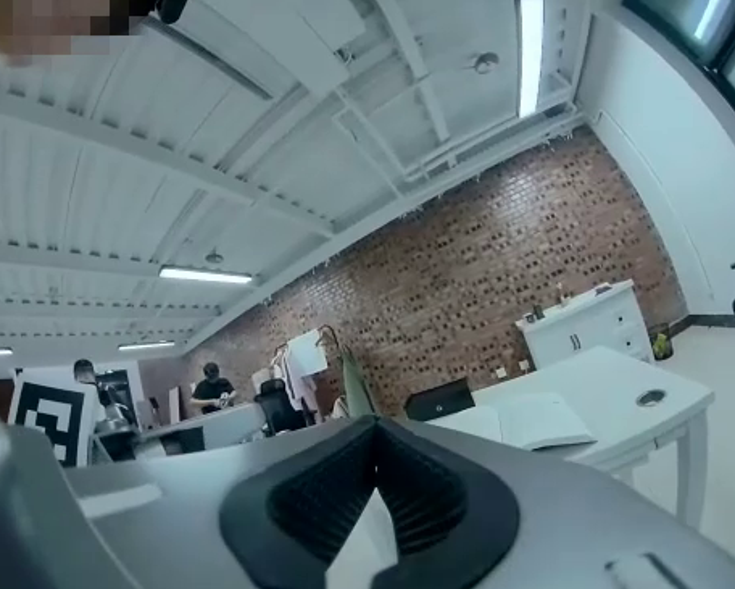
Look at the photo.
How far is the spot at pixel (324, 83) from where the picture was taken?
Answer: About 1.167 m.
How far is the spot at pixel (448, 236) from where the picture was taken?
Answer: About 2.508 m.
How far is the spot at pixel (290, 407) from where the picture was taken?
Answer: About 2.641 m.
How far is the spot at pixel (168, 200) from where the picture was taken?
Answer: About 1.845 m.
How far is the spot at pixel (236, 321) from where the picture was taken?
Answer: About 4.162 m.
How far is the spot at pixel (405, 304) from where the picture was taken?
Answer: About 2.693 m.
